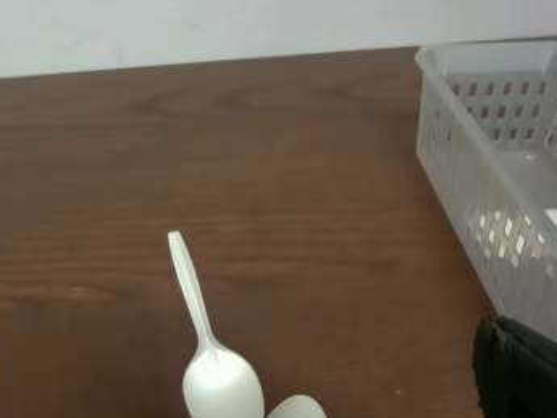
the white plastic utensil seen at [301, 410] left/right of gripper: Right.
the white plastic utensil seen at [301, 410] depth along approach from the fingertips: 10.3 centimeters.
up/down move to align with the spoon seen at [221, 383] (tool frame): Down 13.9 centimeters.
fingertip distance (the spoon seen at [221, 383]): 17.8 centimeters.
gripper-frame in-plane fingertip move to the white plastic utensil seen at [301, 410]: Right 3.8 centimeters, then down 14.7 centimeters.
